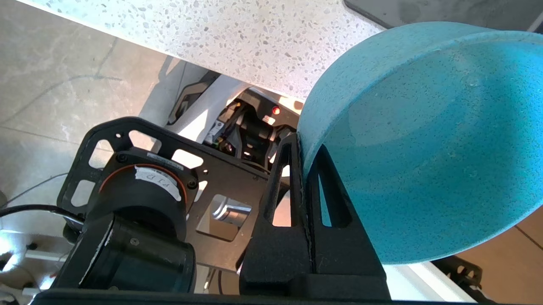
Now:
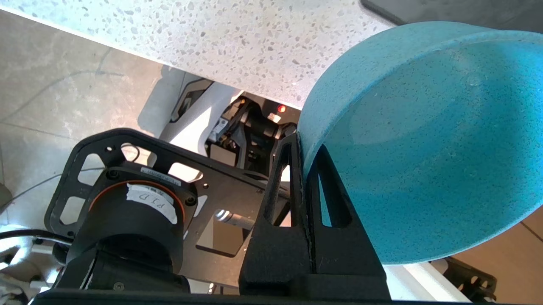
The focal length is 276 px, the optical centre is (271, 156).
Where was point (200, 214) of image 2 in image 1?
[200, 200]
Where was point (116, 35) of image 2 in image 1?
[130, 29]
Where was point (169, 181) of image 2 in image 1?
[172, 165]
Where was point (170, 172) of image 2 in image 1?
[173, 158]
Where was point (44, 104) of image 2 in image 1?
[42, 108]
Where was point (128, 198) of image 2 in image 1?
[136, 177]
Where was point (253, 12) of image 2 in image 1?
[250, 10]
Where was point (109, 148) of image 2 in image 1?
[118, 135]
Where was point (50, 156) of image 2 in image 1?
[47, 160]
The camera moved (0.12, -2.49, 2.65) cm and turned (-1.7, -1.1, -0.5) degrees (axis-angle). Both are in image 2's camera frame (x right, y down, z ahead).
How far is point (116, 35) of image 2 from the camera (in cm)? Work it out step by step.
Same point in image 1: (130, 29)
Lens distortion: small
With the camera's turn undone = (130, 29) rotated by (1.7, 1.1, 0.5) degrees = (136, 19)
Disparity in x = 136 - 116 = 20 px
Pixels from centre = 136 - 271 = -135 px
Depth = (focal length · move right - pixels from centre · move ahead) / disparity = (276 · 0.12 - (-135) · 2.65) / 20 = (33.12 - (-357.75)) / 20 = 390.87 / 20 = 19.5 cm
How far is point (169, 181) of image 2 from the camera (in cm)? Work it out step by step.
Same point in image 1: (172, 165)
Lens distortion: small
With the camera's turn undone = (172, 165) rotated by (1.7, 1.1, 0.5) degrees = (178, 156)
Disparity in y = 156 - 181 = -25 px
Pixels from centre = 156 - 156 = 0 px
Depth = (focal length · move down - pixels from centre · move ahead) / disparity = (276 · (-2.49) - 0 · 2.65) / (-25) = (-687.24 - 0) / (-25) = -687.24 / (-25) = 27.5 cm
